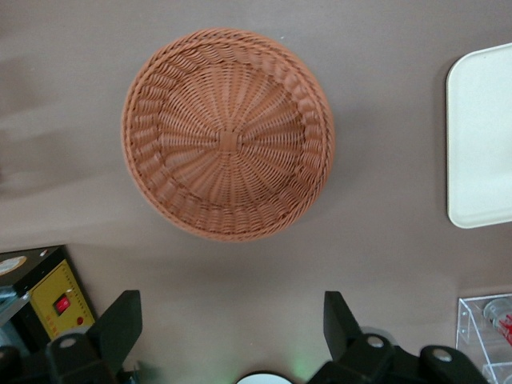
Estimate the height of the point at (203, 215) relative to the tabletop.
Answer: approx. 3.1 centimetres
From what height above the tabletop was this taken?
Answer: approx. 46.9 centimetres
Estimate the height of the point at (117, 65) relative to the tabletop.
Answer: approx. 0.0 centimetres
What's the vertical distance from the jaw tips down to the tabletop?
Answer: approx. 33.9 centimetres
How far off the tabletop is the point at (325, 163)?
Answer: approx. 5.9 centimetres
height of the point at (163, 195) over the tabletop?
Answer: approx. 3.9 centimetres
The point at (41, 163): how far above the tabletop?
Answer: approx. 0.0 centimetres
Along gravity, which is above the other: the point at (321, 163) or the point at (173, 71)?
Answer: the point at (321, 163)
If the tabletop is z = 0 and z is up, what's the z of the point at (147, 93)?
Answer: approx. 4.2 centimetres
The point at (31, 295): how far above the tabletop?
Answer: approx. 10.6 centimetres
